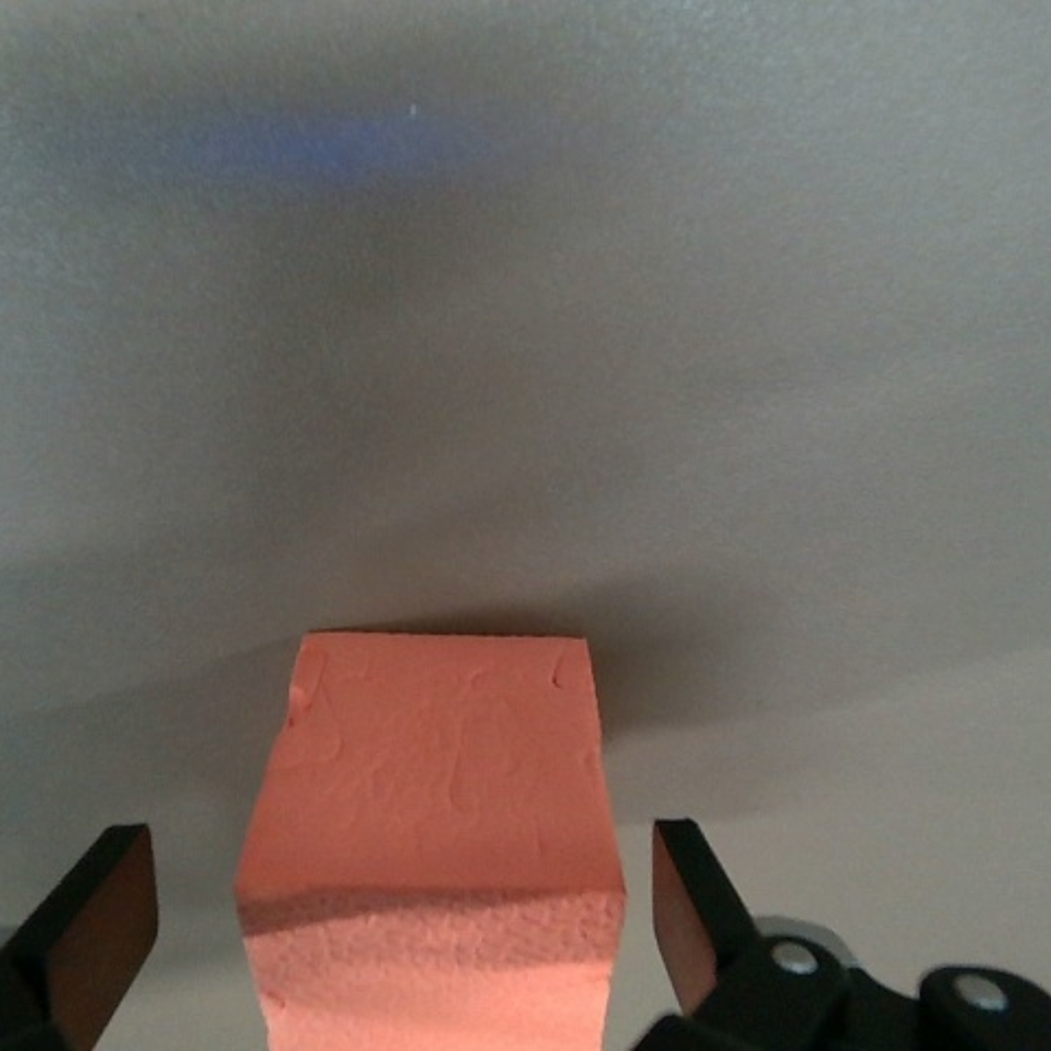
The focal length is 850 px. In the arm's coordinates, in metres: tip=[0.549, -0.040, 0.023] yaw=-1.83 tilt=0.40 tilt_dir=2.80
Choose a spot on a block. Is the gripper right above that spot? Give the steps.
Block: pixel (434, 844)
Spot straight below the gripper: (405, 837)
Gap right in the image ≈ 0.007 m
Gap up in the image ≈ 0.027 m
Image right, in the arm's axes = (cos(yaw), sin(yaw)) = (cos(-1.83), sin(-1.83)) = (-0.256, -0.967)
Image up, in the arm's axes = (-sin(yaw), cos(yaw)) = (0.967, -0.256)
Move = gap right × image right + gap up × image up = 0.007 × (-0.256, -0.967) + 0.027 × (0.967, -0.256) = (0.024, -0.014) m
New position = tip + move = (0.549, -0.040) + (0.024, -0.014) = (0.573, -0.054) m
Length of the move = √(0.024² + (-0.014)²) = 0.028 m
Lined up (within 0.02 m)? 0.028 ≥ 0.02, so no
